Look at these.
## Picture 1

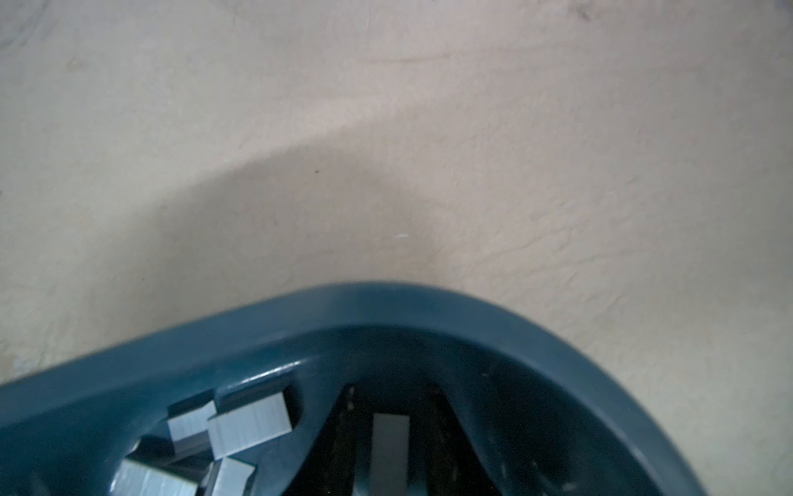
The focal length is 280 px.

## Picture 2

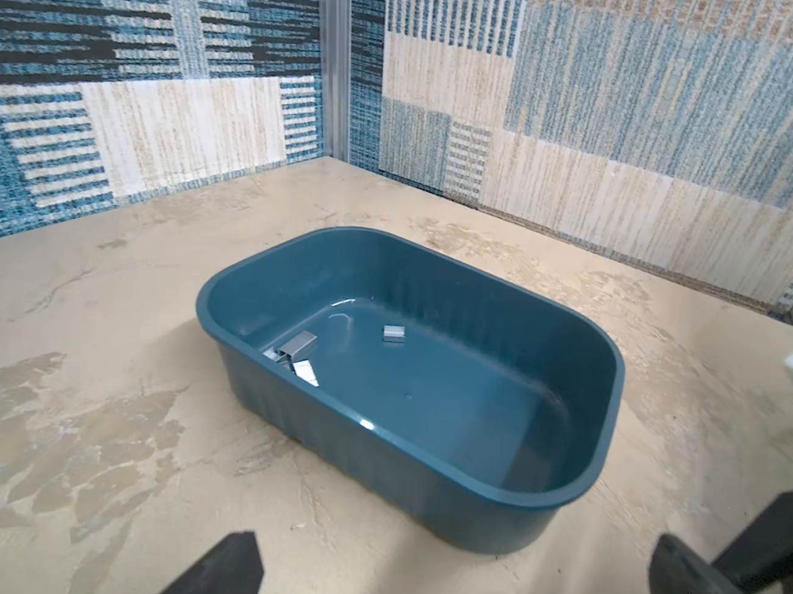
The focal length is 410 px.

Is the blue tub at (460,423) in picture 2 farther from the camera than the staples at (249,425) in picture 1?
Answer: Yes
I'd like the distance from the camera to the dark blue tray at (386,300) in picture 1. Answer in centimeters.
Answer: 4.1
